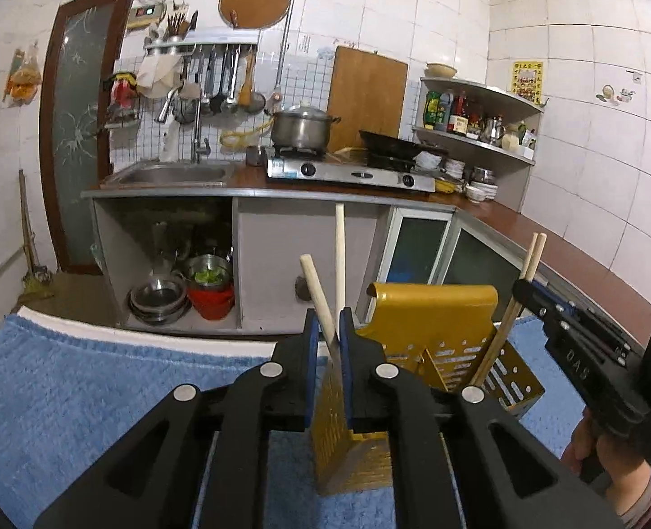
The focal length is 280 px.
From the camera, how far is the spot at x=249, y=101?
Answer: 1128 millimeters
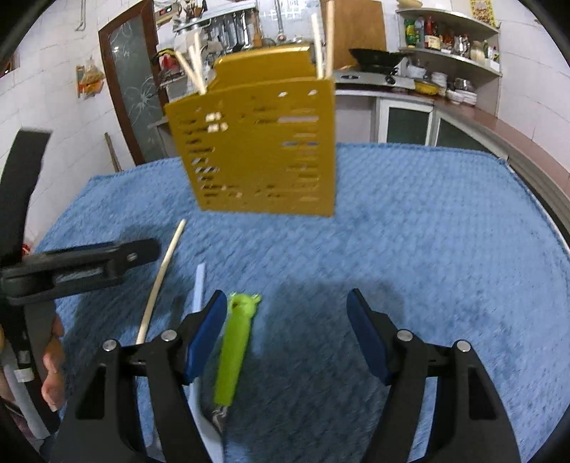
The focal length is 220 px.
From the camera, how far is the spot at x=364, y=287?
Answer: 153 millimeters
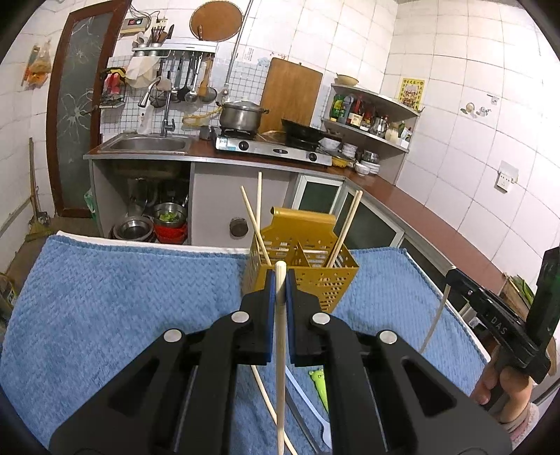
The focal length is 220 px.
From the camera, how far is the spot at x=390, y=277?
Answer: 517 millimeters
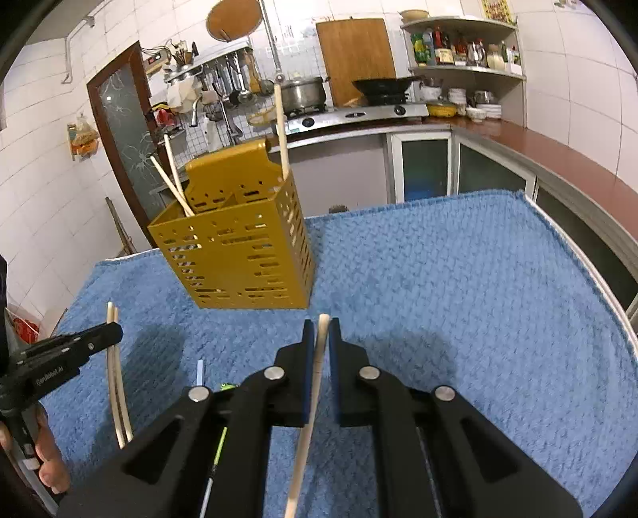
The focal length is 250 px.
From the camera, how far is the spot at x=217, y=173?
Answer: 249 millimeters
